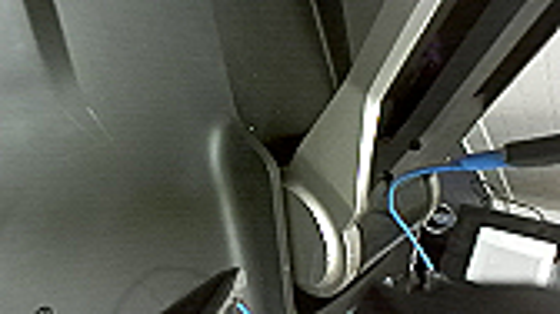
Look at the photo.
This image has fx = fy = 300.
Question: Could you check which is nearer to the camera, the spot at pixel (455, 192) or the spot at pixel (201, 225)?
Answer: spot at pixel (201, 225)

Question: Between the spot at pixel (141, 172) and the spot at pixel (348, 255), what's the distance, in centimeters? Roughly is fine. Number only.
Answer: 18

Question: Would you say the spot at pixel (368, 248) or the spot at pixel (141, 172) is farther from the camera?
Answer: spot at pixel (368, 248)

